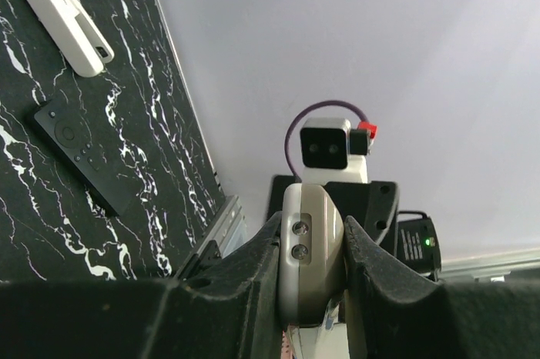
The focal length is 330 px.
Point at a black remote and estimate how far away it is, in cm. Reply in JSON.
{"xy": [57, 122], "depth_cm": 34.4}
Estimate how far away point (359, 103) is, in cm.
73.9
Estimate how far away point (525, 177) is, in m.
0.794
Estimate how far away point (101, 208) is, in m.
0.404
